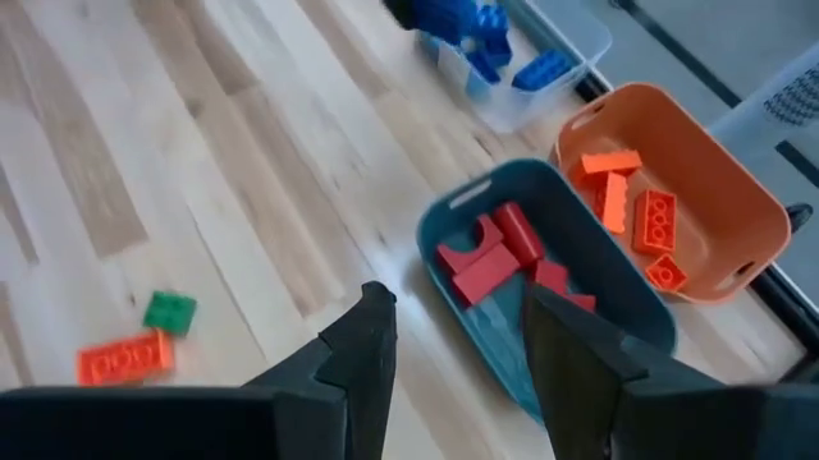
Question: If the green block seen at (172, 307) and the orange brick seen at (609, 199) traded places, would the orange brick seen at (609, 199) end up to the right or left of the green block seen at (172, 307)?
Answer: Left

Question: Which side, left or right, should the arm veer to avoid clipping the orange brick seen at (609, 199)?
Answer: Left

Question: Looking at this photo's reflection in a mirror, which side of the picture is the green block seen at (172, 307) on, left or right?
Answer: Right

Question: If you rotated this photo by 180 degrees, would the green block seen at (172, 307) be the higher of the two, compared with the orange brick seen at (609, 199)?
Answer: Yes

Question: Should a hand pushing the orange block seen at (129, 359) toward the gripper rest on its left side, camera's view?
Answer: Yes

